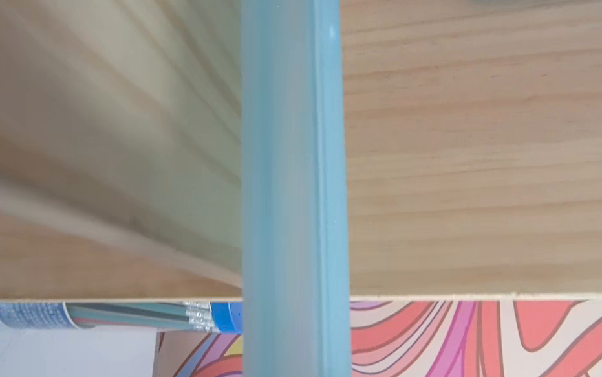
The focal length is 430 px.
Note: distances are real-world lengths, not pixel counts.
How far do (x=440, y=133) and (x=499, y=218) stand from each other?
4.4cm

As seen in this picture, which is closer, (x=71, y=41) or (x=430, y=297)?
(x=71, y=41)

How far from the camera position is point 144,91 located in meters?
0.082

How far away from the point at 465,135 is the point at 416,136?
2.1 cm

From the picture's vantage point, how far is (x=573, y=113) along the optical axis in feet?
0.609

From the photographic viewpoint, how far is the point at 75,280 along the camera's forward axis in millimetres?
221

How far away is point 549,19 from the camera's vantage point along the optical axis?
0.201 m

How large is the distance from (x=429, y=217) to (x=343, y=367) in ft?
0.403

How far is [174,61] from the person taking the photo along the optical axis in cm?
9.2

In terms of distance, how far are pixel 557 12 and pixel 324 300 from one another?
19.5 centimetres

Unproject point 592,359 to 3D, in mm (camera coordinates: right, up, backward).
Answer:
(355, -195, -507)

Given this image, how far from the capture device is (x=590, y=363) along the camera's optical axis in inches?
19.92

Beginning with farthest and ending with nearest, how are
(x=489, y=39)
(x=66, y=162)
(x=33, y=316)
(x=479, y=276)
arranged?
(x=33, y=316) → (x=489, y=39) → (x=479, y=276) → (x=66, y=162)

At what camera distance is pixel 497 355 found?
0.533m

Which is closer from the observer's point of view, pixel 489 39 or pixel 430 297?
pixel 430 297

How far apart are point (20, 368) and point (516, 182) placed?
0.408 m

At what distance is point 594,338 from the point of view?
0.513m

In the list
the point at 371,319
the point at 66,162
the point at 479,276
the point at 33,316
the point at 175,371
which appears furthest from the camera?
the point at 175,371

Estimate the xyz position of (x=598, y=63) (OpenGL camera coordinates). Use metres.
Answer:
(0.133, 0.052, -0.190)

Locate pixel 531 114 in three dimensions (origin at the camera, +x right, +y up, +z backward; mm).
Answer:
(103, 30, -190)

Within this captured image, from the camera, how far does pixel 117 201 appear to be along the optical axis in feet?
0.246

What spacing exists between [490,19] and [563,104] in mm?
52

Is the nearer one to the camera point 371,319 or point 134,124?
point 134,124
